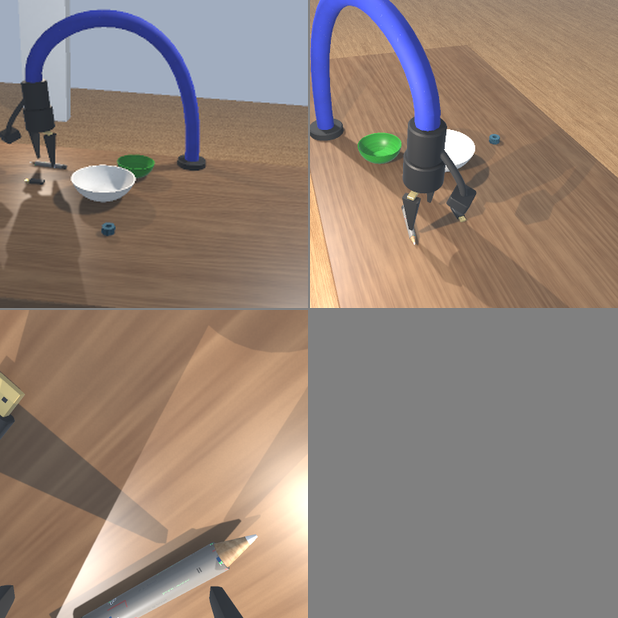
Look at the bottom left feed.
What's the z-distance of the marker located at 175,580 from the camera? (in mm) Close to 121 mm.
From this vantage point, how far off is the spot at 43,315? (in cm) Approximately 9.3 cm.
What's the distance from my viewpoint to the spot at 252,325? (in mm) About 95 mm from the camera.
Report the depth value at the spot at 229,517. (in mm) 123 mm from the camera.
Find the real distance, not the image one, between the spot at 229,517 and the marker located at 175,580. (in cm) That's roughly 3.9 cm.
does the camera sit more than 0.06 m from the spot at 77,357 yep
